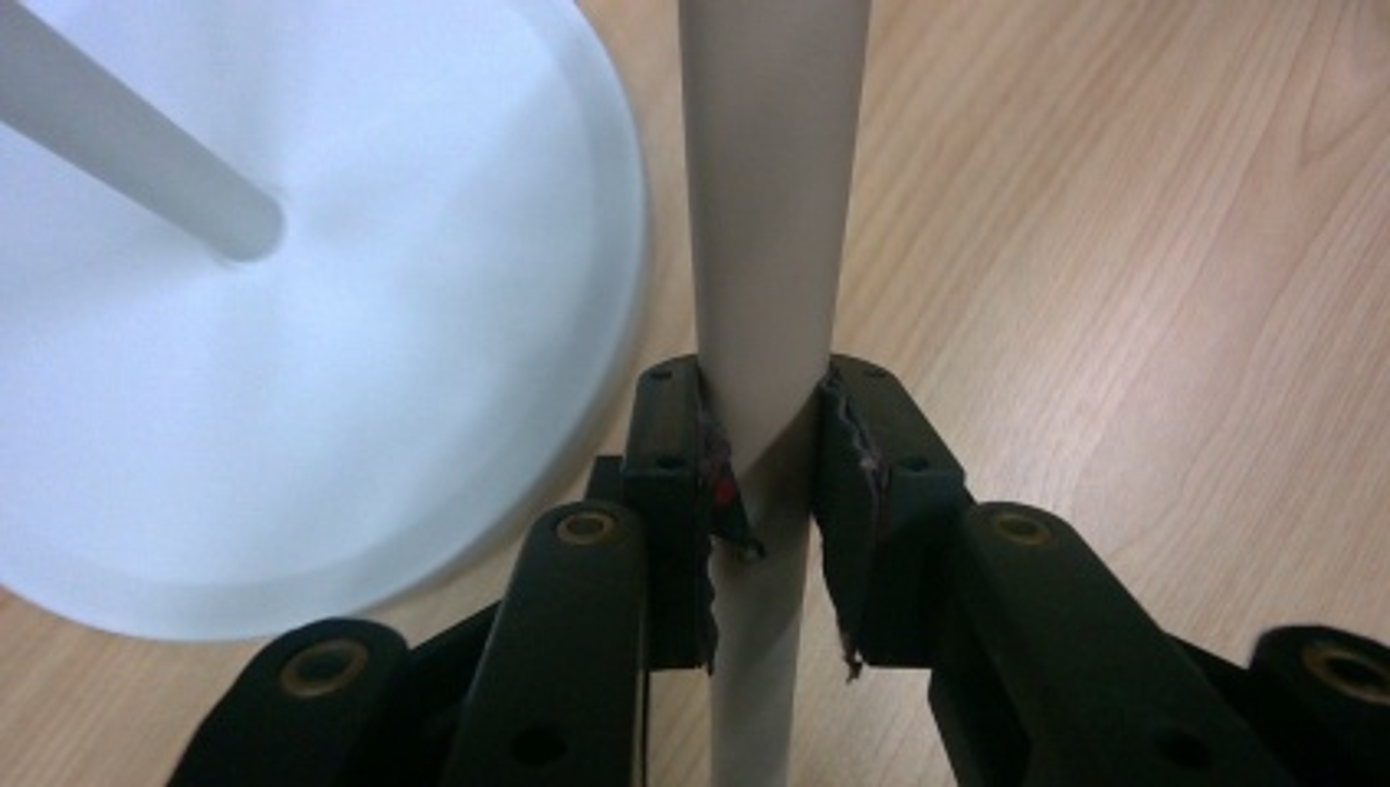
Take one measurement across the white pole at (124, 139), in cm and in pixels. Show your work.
Real size ≈ 1.7 cm
Edge pixels: (98, 174), (148, 110)
Size in the image = sqrt((148 - 98)^2 + (174 - 110)^2) = 81 px
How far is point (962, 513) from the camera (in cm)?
7.7
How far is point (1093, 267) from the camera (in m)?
0.182
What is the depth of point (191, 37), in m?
0.198
